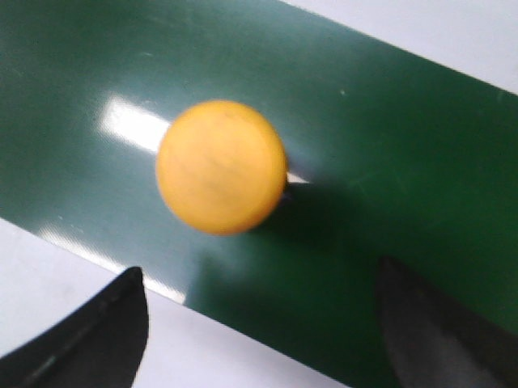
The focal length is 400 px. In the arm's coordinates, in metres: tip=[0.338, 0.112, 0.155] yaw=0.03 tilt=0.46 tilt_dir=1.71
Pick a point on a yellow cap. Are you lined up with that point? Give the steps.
Yellow cap: at (222, 167)
Where the gripper would land: (273, 268)
Offset right in the picture: about -0.008 m
Offset up in the picture: about 0.034 m
Picture right, in the arm's axes = (cos(yaw), sin(yaw)) = (cos(0.03), sin(0.03)) = (1.000, 0.030)
Picture up, in the arm's axes = (-sin(yaw), cos(yaw)) = (-0.030, 1.000)
Move = offset right * picture right + offset up * picture up = -0.008 * (1.000, 0.030) + 0.034 * (-0.030, 1.000) = (-0.009, 0.034) m
Goal = tip + move = (0.338, 0.112) + (-0.009, 0.034) = (0.329, 0.146) m
Length of the move = sqrt((-0.009)^2 + 0.034^2) = 0.035 m
Lined up (within 0.02 m)? 0.035 >= 0.02, so no
